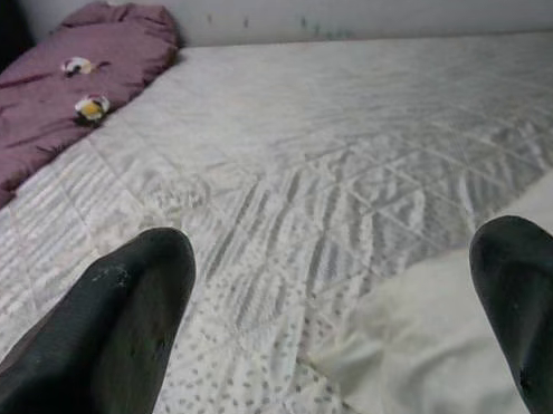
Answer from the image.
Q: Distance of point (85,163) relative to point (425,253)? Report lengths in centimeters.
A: Roughly 70.2 centimeters.
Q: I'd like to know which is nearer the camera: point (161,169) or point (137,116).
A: Going with point (161,169).
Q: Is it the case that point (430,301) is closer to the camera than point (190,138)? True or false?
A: true
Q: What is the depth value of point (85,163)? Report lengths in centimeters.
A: It's roughly 95.7 centimeters from the lens.
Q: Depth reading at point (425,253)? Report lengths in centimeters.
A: The depth is 59.7 centimeters.
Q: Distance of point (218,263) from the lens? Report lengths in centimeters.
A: It's 64.2 centimeters away.
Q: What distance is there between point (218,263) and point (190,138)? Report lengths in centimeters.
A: Close to 41.5 centimeters.
